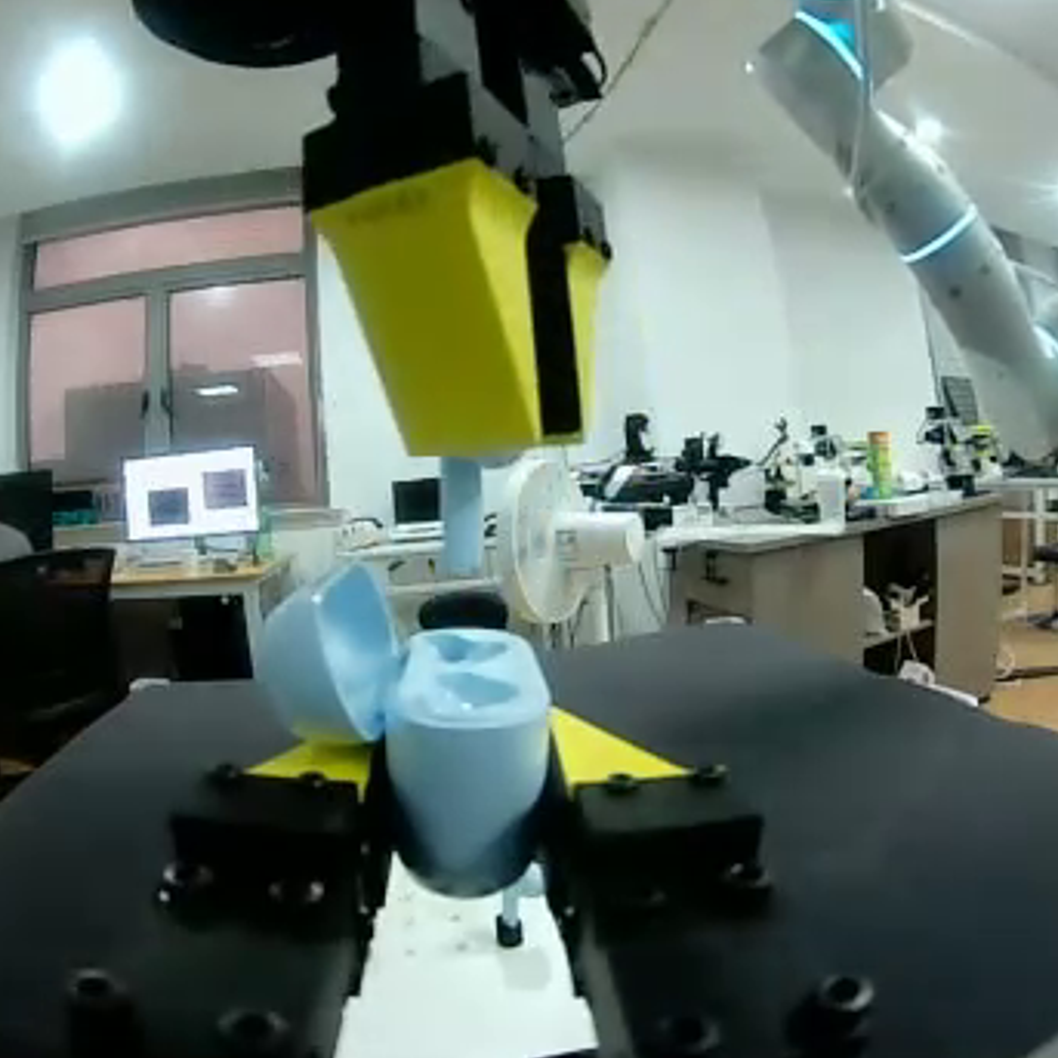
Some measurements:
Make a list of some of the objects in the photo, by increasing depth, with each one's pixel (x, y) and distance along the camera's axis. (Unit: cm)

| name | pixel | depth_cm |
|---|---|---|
| white fan | [550, 550] | 126.2 |
| computer monitor | [214, 491] | 232.5 |
| computer monitor | [414, 501] | 251.1 |

